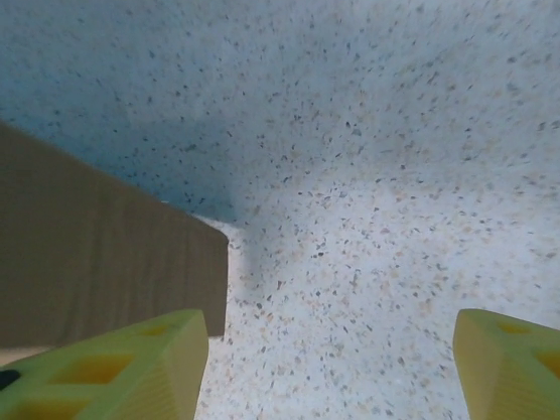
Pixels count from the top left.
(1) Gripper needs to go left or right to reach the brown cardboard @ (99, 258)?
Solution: left
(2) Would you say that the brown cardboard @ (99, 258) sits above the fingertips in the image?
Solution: yes
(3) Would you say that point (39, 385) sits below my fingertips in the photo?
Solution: yes
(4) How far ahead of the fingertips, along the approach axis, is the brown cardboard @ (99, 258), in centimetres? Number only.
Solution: 2.7
